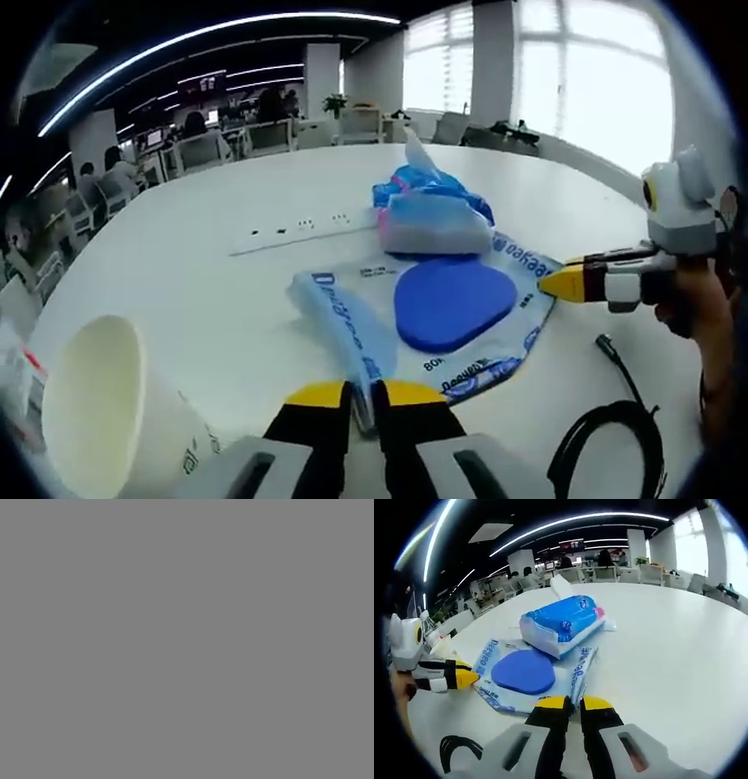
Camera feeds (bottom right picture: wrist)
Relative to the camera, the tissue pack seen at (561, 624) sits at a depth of 0.17 meters.
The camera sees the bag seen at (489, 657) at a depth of 0.20 meters.
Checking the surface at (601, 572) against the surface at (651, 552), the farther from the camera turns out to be the surface at (651, 552).
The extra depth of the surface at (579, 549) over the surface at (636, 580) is 0.39 meters.
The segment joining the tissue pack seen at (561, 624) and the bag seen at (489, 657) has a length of 0.16 meters.
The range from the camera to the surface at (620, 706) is 0.11 meters.
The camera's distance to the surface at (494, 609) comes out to 0.68 meters.
